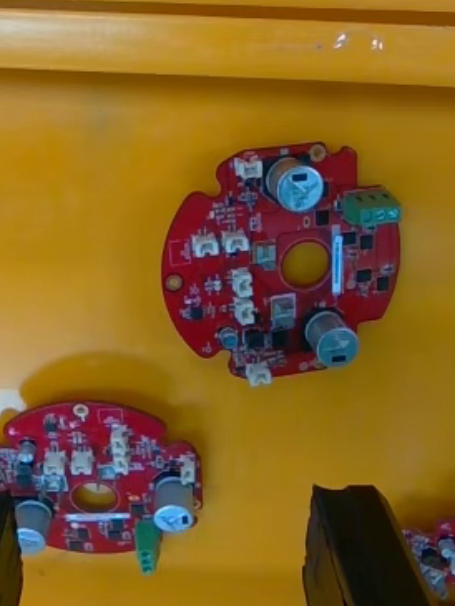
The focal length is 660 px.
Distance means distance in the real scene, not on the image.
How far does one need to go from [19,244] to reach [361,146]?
0.134 meters

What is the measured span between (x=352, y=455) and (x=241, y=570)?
0.257ft

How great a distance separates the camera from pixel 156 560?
30.0cm

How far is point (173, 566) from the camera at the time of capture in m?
0.320

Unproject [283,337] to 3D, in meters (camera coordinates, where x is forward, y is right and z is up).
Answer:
(0.259, 0.021, -0.013)

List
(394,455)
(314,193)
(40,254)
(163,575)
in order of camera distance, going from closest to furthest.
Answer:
1. (314,193)
2. (40,254)
3. (394,455)
4. (163,575)

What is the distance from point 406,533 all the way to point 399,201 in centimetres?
15.3

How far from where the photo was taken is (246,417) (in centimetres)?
28.6

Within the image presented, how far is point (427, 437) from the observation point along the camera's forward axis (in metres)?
0.296

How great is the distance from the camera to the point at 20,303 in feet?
0.844

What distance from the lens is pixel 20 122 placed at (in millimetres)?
225

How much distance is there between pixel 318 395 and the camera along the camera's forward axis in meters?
0.284

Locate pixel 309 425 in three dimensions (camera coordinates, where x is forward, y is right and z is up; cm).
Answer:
(29.0, 3.4, -5.0)

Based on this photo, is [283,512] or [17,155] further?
[283,512]

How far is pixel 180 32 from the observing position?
6.19 inches

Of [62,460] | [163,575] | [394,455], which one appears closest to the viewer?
[62,460]

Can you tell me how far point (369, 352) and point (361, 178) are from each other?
0.242ft

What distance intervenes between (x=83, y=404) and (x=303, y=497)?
0.357ft

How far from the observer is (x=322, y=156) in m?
0.233

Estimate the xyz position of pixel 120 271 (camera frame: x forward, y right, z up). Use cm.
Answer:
(25.3, -4.2, 1.2)

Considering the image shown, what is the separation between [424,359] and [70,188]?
158mm

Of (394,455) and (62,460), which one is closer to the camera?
(62,460)

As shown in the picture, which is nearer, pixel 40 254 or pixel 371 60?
pixel 371 60
